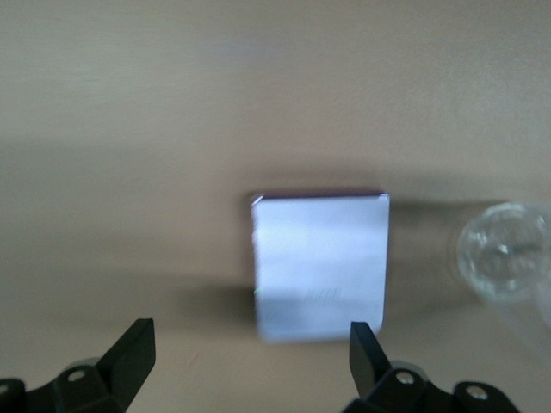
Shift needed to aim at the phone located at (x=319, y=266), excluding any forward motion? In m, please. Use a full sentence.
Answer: Lining the jaws up with the phone located at (x=319, y=266) requires a translation of 0.035 meters right and 0.024 meters up.
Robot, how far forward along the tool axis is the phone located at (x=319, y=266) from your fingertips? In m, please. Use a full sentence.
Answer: Moving straight along its axis, the tool tip reaches the level of the phone located at (x=319, y=266) after 0.027 meters.
